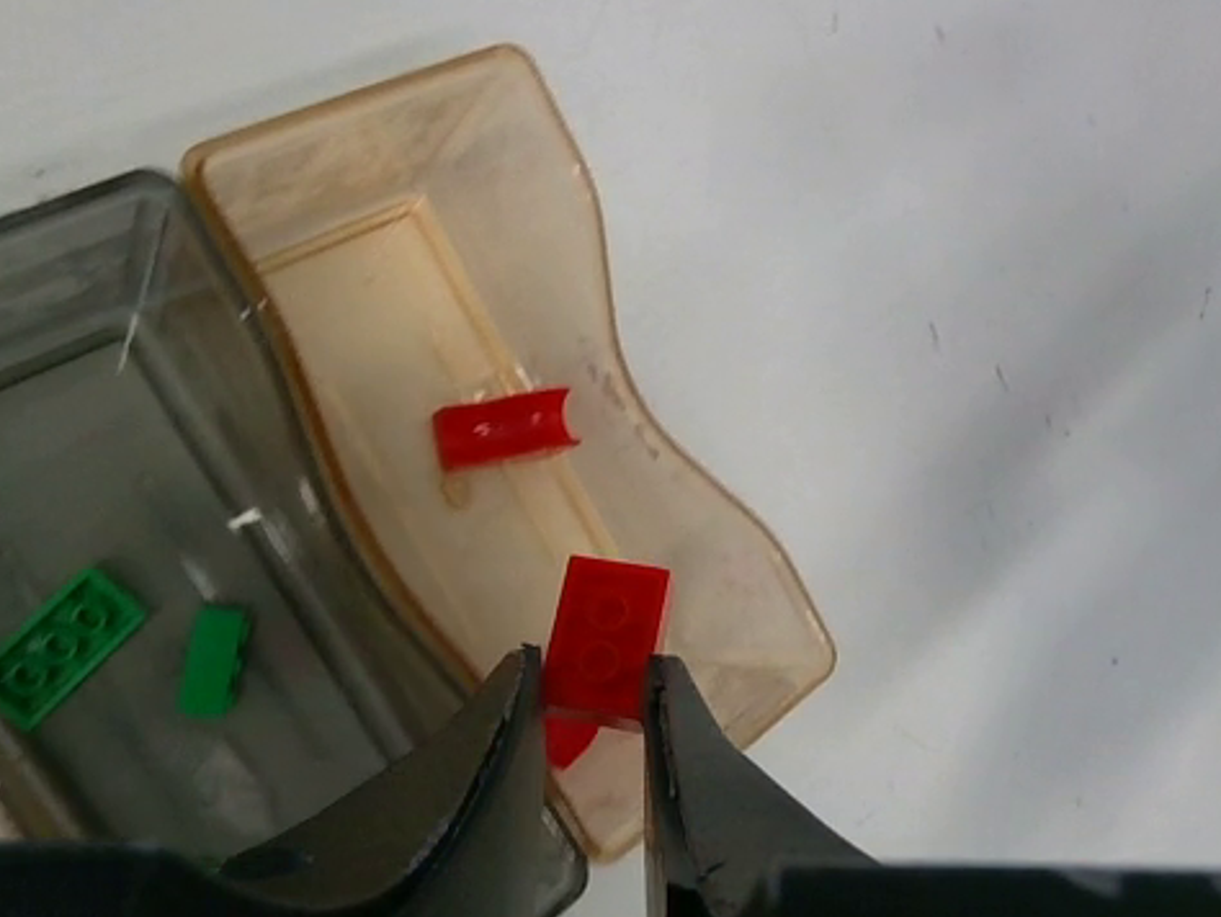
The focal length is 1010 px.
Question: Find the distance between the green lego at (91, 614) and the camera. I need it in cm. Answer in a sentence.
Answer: The camera is separated from the green lego at (91, 614) by 21 centimeters.

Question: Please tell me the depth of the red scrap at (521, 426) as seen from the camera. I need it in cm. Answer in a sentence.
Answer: Seen from the camera, the red scrap at (521, 426) lies at a depth of 26 centimeters.

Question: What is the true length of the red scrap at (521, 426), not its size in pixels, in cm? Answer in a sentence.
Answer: From one end to the other, the red scrap at (521, 426) is roughly 3 centimeters.

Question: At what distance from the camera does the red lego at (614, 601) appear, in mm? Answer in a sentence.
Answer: The red lego at (614, 601) lies at roughly 153 millimeters from the camera.

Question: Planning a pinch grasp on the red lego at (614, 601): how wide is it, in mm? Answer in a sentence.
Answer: The red lego at (614, 601) measures 16 millimeters across.

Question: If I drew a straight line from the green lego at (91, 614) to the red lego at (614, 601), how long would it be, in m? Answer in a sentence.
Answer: The segment joining the green lego at (91, 614) and the red lego at (614, 601) has a length of 0.13 meters.

